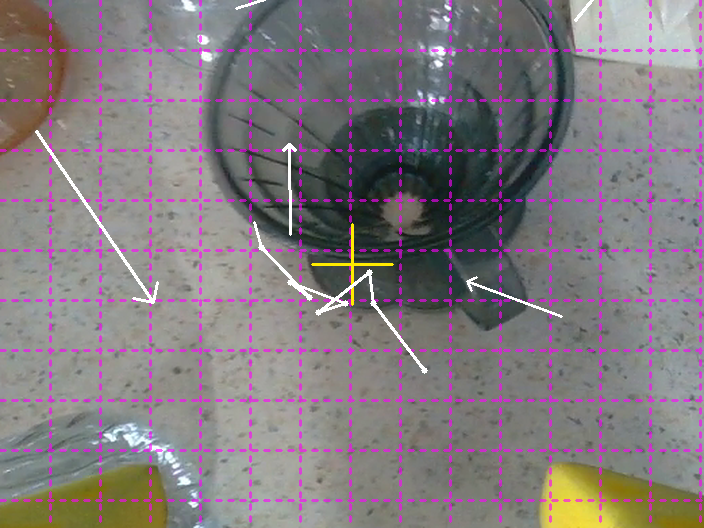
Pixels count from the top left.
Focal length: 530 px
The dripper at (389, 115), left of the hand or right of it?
Right.
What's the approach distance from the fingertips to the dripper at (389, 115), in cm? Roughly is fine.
I'd say 14 cm.
